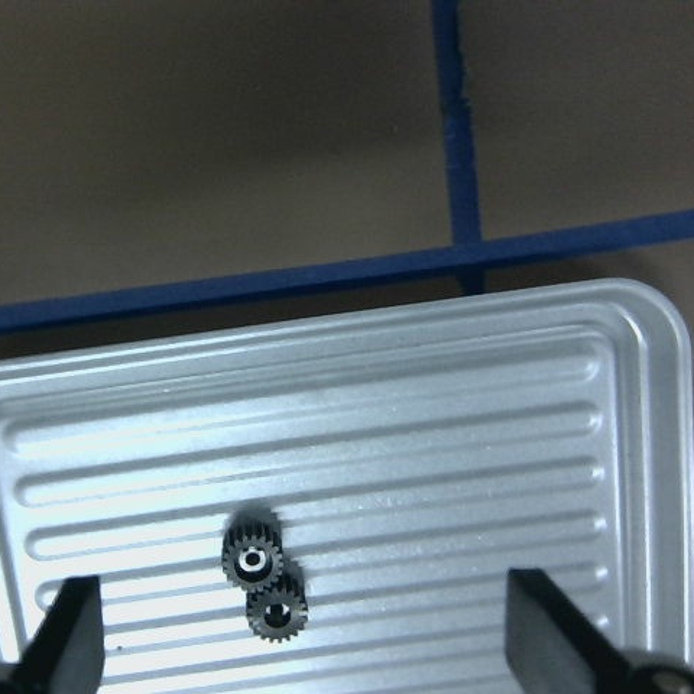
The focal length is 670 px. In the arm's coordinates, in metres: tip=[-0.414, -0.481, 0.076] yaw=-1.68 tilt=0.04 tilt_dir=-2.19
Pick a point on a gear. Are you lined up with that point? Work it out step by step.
Gear: pixel (252, 553)
Where the gripper would land: (277, 486)
Offset right in the image ~ -0.009 m
Offset up in the image ~ -0.022 m
Image right, in the arm's axes = (cos(yaw), sin(yaw)) = (cos(-1.68), sin(-1.68)) = (-0.109, -0.994)
Image up, in the arm's axes = (-sin(yaw), cos(yaw)) = (0.994, -0.109)
Move = offset right * image right + offset up * image up = -0.009 * (-0.109, -0.994) + (-0.022) * (0.994, -0.109) = (-0.021, 0.011) m
New position = tip + move = (-0.414, -0.481) + (-0.021, 0.011) = (-0.435, -0.470) m
Distance to move = sqrt((-0.021)**2 + 0.011**2) = 0.024 m
Lined up (within 0.02 m)? 0.024 >= 0.02, so no
